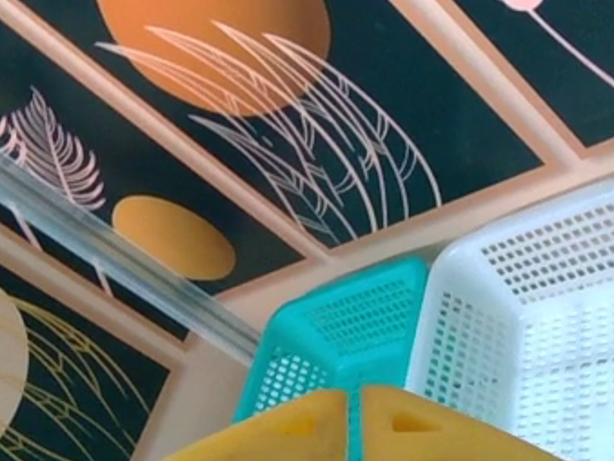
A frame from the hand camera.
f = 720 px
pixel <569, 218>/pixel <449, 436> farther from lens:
pixel <569, 218>
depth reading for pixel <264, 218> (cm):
87.8
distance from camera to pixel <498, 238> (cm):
68.8
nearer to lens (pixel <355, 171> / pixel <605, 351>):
pixel <605, 351>
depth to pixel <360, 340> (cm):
88.9
